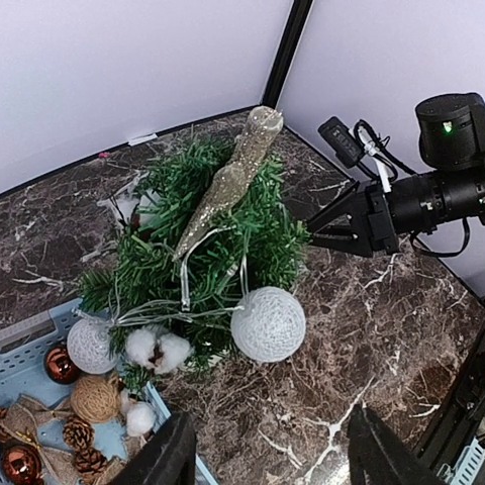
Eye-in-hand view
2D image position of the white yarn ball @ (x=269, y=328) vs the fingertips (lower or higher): higher
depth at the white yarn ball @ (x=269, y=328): 20.6 centimetres
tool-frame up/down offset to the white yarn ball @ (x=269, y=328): down: 4.4 centimetres
